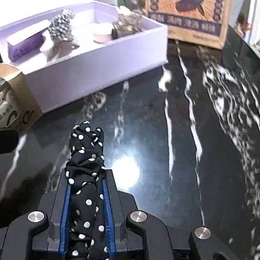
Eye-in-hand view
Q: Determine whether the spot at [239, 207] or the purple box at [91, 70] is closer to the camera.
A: The spot at [239, 207]
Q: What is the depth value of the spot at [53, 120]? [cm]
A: Around 23.1 cm
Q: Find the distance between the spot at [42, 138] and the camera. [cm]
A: Around 21.2 cm
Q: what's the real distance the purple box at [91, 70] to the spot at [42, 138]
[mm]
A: Around 99 mm
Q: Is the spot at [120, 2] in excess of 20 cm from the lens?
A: Yes
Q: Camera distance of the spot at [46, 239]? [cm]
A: Around 6.5 cm
